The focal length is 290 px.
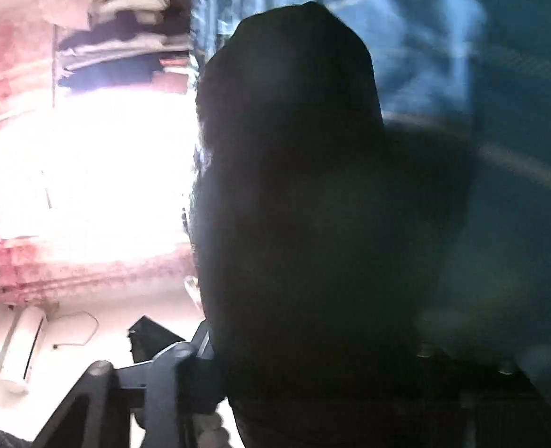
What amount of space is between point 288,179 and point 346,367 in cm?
5.8

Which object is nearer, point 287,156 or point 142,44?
point 287,156

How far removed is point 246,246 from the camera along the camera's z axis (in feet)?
0.27

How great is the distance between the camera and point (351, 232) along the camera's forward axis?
0.259ft

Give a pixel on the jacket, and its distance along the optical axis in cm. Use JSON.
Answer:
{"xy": [317, 205], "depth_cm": 7.9}

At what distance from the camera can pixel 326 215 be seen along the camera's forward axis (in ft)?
0.26

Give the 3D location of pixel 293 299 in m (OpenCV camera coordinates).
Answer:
(0.005, 0.021, 0.079)

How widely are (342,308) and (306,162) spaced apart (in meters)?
0.04

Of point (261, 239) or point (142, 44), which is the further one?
point (142, 44)

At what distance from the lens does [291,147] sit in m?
0.08

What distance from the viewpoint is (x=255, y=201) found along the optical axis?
0.267 ft

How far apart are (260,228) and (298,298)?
2.2cm

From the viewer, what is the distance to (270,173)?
8.1cm

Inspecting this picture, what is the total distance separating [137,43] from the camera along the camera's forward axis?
142.2 cm

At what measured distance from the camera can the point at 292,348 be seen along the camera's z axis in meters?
0.08

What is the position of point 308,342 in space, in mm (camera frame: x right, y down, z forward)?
(9, 34, 79)
